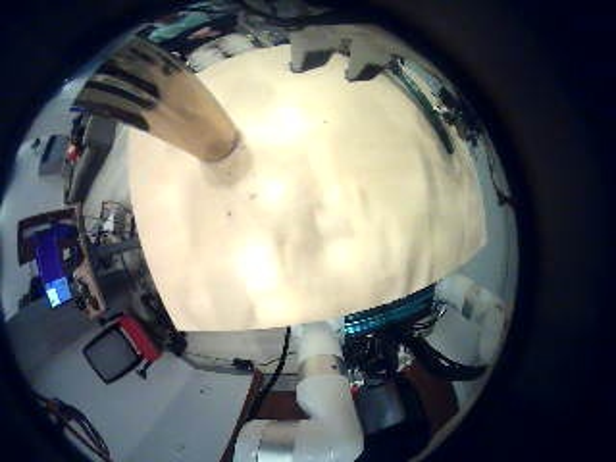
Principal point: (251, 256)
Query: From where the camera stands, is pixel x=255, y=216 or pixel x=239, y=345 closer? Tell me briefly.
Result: Pixel x=255, y=216.
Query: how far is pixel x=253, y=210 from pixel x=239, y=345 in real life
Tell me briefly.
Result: Around 142.3cm.
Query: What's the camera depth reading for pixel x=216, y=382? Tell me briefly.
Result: Roughly 125.2cm from the viewpoint.
